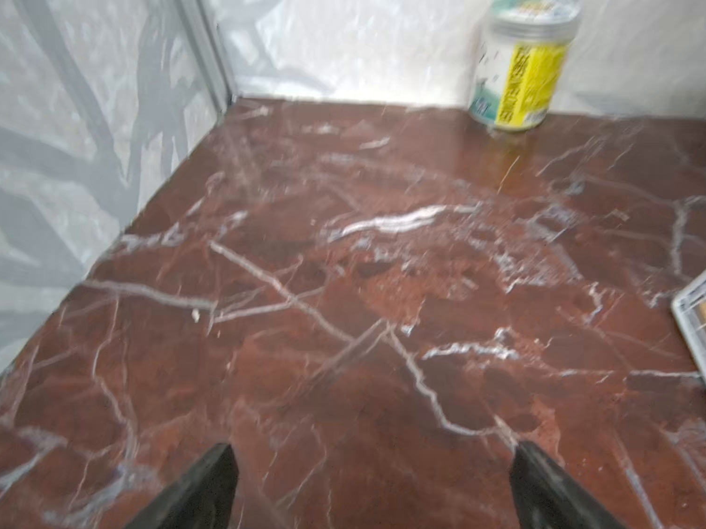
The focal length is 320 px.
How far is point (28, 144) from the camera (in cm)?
23.3
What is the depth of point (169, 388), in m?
0.179
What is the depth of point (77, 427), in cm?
16.8
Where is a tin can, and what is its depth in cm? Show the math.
Location: (528, 32)
Edges: (477, 52), (561, 68)
Size in the image = √((561 − 477)² + (68 − 52)²) = 86 px
Physical size ≈ 7.9 cm
Depth = focal length × physical size ÷ size in the image = 320 × 7.9 ÷ 86 = 29.4 cm
